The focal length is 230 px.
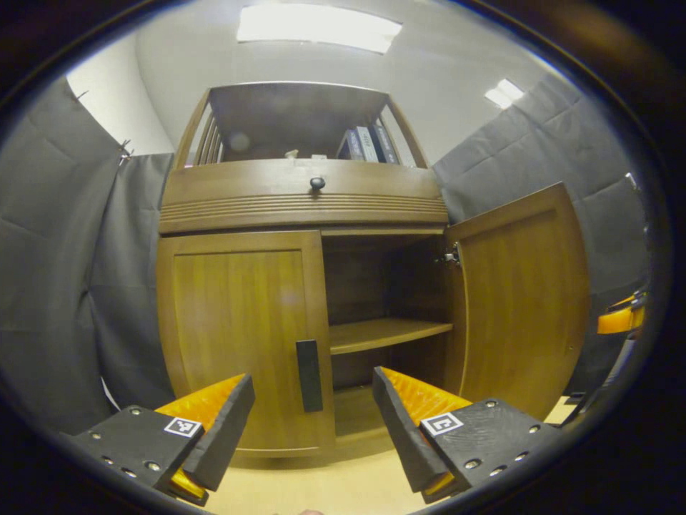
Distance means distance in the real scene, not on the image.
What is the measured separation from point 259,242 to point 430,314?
44.6 cm

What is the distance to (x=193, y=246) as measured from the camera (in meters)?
0.324

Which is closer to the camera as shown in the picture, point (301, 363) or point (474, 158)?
point (301, 363)

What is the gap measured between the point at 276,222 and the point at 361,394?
0.690m

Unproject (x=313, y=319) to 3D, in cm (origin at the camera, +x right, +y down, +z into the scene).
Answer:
(-4.7, 11.5, 36.1)

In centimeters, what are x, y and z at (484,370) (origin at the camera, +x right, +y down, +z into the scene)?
(27.7, 23.3, 32.1)

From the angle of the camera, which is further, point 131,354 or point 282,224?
point 131,354

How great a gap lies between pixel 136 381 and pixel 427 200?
4.477 ft

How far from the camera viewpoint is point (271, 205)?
1.274ft

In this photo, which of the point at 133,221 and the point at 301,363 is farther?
the point at 133,221

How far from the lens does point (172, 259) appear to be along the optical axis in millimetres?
306

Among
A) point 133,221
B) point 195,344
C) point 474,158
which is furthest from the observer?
point 474,158

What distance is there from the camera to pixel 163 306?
283 mm

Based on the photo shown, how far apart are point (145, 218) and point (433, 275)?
1273mm

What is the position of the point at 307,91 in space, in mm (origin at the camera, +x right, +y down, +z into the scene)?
(-99, -691, 626)

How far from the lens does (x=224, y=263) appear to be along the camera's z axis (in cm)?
33.5

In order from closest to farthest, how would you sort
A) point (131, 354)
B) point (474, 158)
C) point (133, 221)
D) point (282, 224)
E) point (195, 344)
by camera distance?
point (195, 344), point (282, 224), point (131, 354), point (133, 221), point (474, 158)

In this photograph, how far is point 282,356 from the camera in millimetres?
332

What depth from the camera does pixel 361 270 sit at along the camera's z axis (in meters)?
0.793

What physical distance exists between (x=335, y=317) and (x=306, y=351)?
0.423 metres

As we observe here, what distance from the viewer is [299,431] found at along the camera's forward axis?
0.308m

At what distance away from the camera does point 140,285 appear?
72.3 centimetres

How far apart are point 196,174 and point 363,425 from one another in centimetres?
79.2
